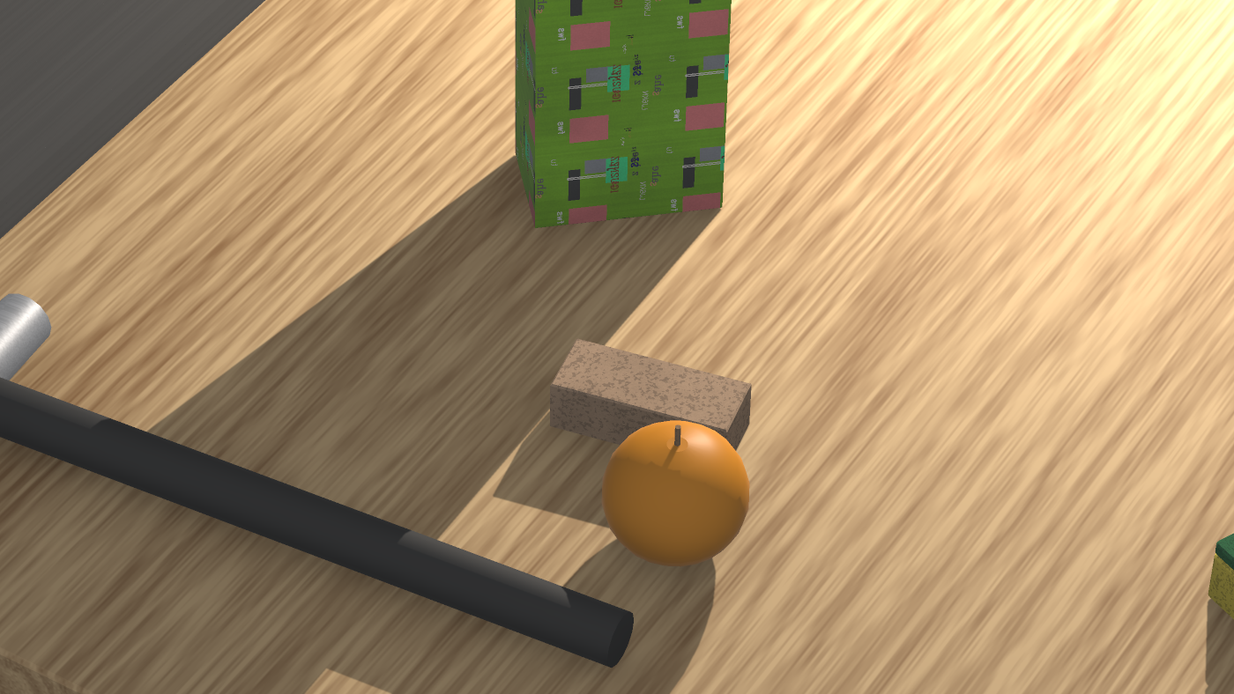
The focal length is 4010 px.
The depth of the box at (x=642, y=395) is 1.76 m.
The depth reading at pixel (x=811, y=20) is 2.00 m.
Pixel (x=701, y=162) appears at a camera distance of 1.87 m.
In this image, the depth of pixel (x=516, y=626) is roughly 1.67 m.
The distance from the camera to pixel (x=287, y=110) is 1.94 m.
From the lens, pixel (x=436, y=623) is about 1.69 m away.
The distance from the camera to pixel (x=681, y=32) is 1.81 m.
